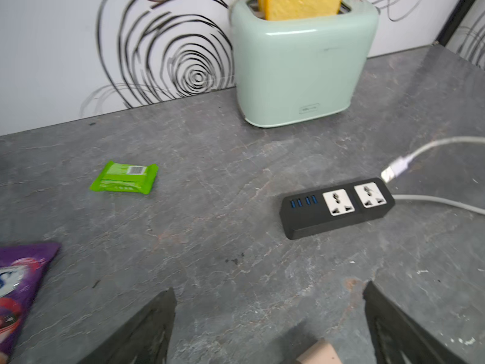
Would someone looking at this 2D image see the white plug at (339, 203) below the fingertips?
No.
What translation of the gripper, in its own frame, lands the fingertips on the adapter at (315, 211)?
In the end effector's own frame, reaching the adapter at (315, 211) takes a move of 6.3cm to the right, 6.6cm down and 16.6cm forward.
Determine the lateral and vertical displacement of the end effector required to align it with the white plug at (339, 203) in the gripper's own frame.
Move the gripper 9.9cm to the right and 6.2cm down.
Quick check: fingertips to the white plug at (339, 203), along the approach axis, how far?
Around 17.7cm forward.
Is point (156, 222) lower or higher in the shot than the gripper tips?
In the shot, point (156, 222) appears higher than the gripper tips.
